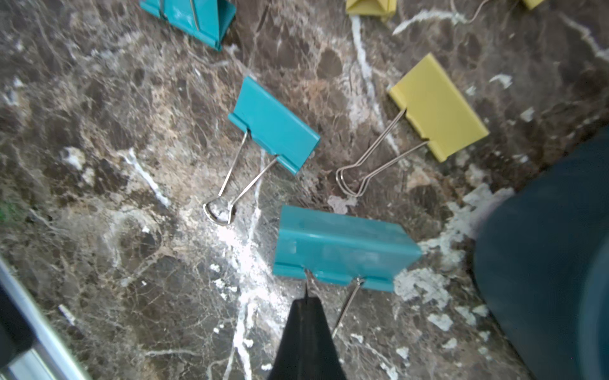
1. If the blue clip @ (261, 116) were pulled directly toward the yellow clip @ (441, 115), would it move to the left or right in the image?
right
2. After rotating the frame by 180°, which direction from the yellow clip @ (441, 115), right or left, would you look to find the blue clip @ (261, 116)?
right
